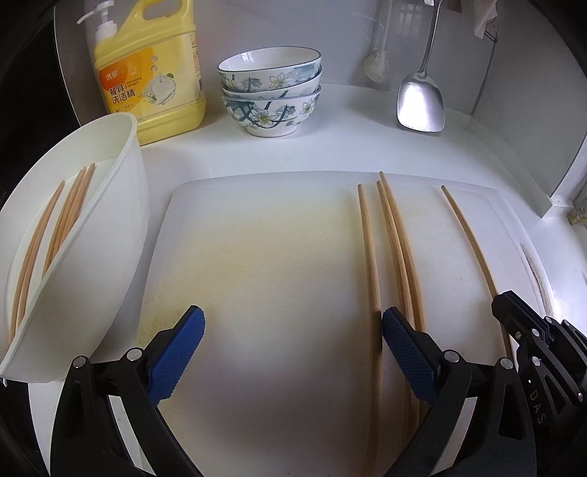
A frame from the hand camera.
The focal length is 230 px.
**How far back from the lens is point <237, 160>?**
Somewhere near 219 millimeters.

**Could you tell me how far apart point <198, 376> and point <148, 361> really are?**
It comes to 44 millimeters.

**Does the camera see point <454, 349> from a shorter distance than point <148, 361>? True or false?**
false

